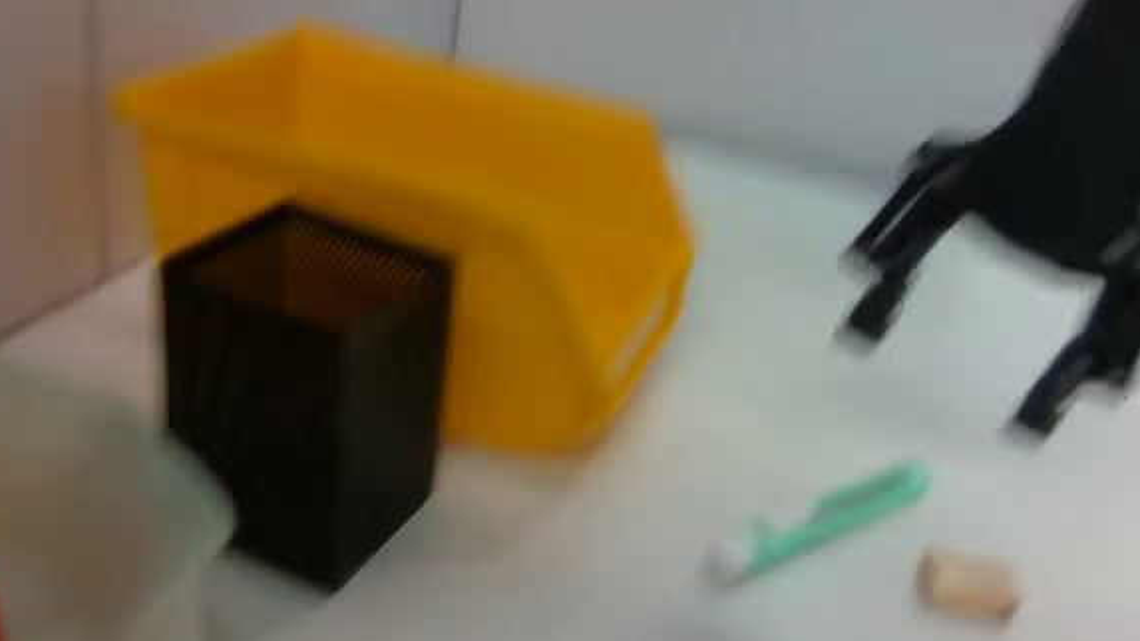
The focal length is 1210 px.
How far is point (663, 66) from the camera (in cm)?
86.7
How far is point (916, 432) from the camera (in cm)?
54.5
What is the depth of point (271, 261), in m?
0.43
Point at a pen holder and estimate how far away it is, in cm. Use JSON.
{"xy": [307, 389], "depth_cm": 37.5}
